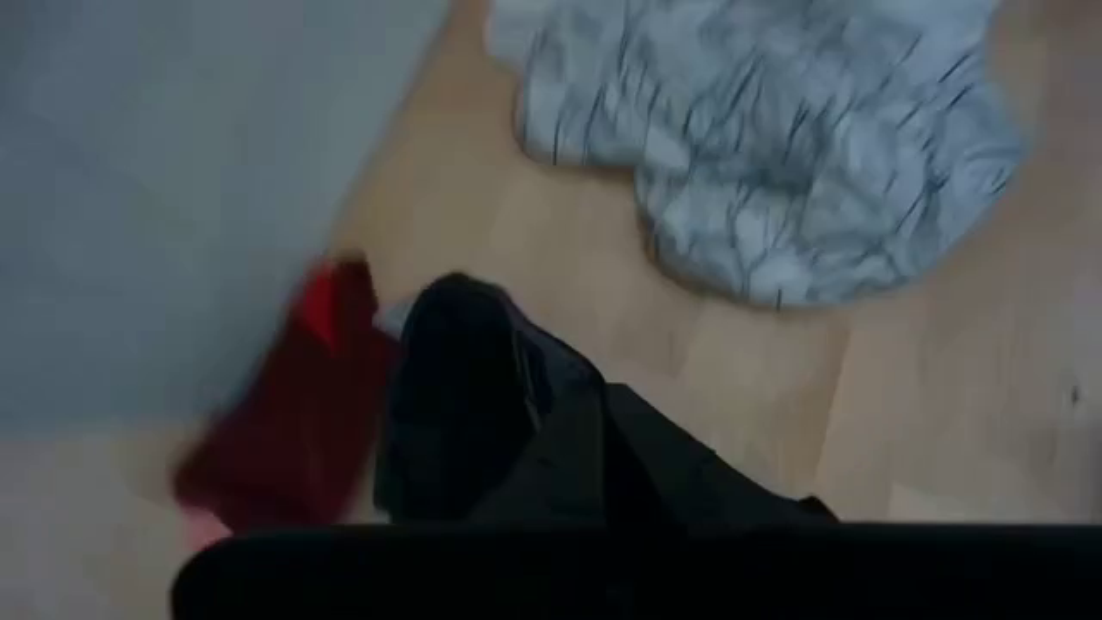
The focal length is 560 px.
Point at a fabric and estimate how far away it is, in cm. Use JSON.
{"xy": [801, 117], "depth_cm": 28.1}
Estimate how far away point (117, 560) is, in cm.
25.9
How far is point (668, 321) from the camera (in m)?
0.312
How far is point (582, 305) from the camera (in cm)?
31.0
